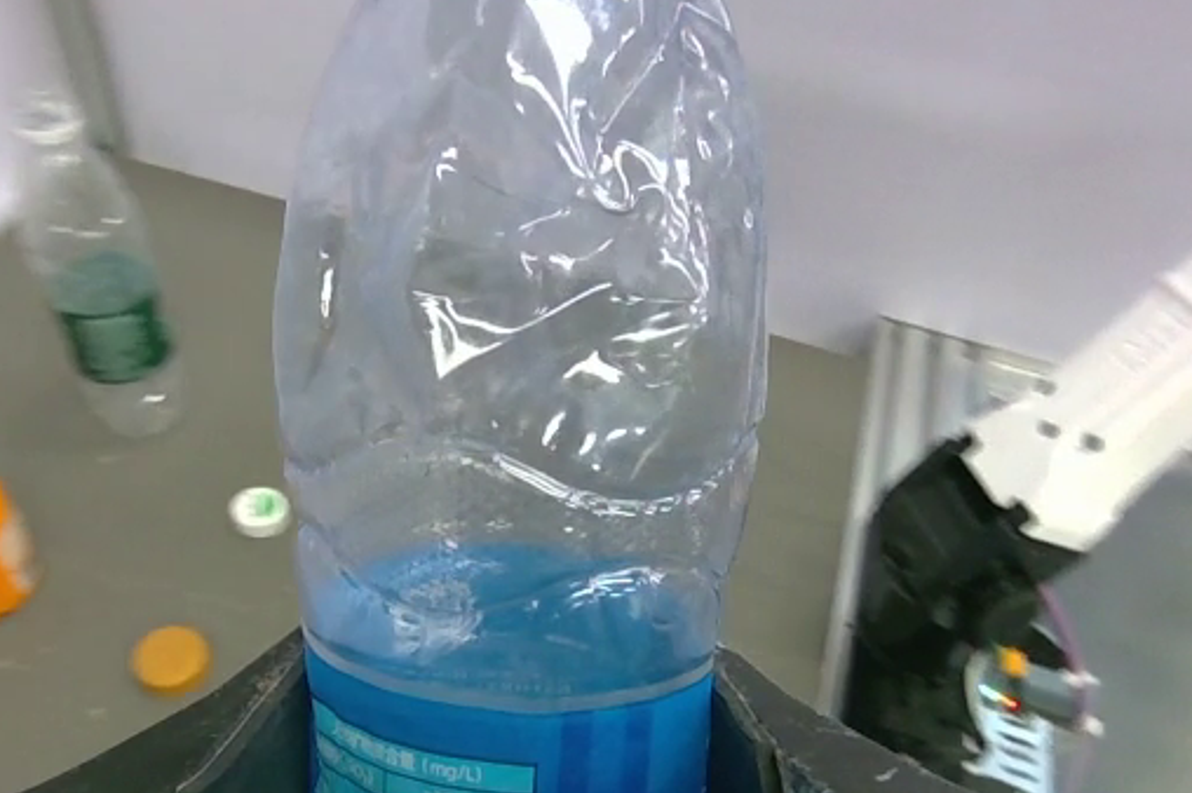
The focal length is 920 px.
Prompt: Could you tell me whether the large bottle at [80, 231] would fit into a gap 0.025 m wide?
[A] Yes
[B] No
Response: [B] No

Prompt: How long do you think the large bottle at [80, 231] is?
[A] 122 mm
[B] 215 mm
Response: [B] 215 mm

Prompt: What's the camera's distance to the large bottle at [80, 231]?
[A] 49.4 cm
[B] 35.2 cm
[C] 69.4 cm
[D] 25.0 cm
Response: [A] 49.4 cm

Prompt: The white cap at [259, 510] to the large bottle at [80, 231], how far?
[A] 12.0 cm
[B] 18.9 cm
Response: [B] 18.9 cm

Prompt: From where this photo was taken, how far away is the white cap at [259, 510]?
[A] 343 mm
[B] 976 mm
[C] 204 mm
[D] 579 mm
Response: [D] 579 mm

